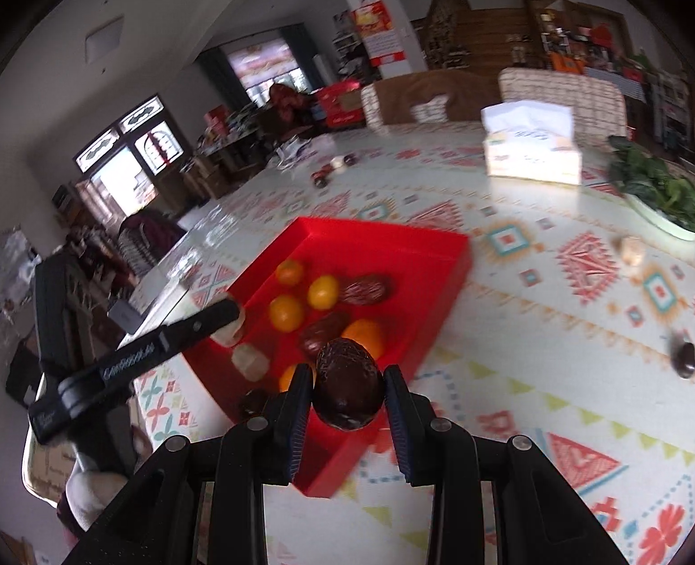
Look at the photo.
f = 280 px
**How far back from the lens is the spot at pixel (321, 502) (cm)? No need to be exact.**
14 cm or so.

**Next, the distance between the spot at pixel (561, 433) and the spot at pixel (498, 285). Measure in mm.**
About 137 mm apart.

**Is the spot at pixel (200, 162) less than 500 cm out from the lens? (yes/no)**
Yes.

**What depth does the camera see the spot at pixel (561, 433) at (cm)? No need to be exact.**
Roughly 12 cm from the viewpoint.

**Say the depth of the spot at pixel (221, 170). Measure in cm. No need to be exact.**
It's about 383 cm away.

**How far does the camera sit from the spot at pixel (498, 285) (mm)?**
Approximately 216 mm.

